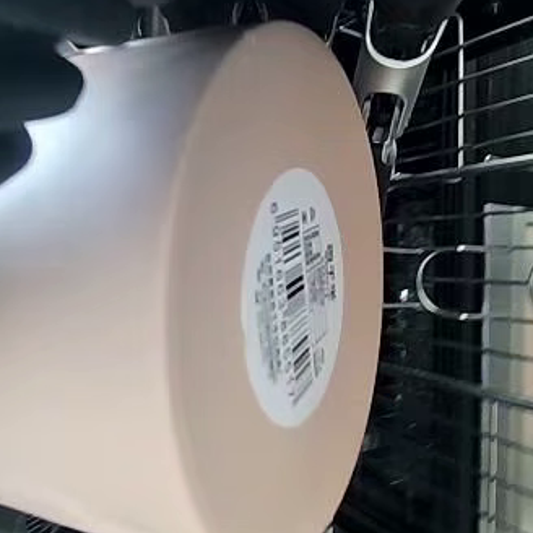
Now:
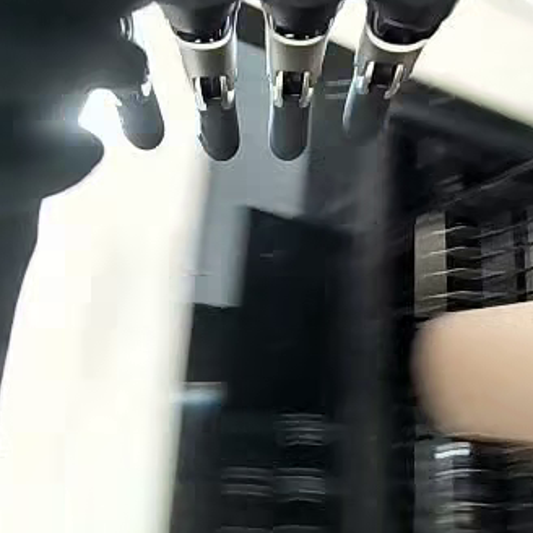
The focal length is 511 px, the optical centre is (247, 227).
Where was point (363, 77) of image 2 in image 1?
moved
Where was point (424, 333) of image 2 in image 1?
hidden
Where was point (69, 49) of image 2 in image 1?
on the gripper
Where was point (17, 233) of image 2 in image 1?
on the gripper
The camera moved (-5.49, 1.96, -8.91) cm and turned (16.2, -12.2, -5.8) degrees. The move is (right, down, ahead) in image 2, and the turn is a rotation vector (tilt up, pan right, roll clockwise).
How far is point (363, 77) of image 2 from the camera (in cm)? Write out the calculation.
Same point in image 1: it moved, so can't triangulate
Depth ≈ 13.2 cm
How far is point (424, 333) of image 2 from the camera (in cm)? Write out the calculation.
Same point in image 1: hidden, so can't triangulate
Depth ≈ 34.0 cm
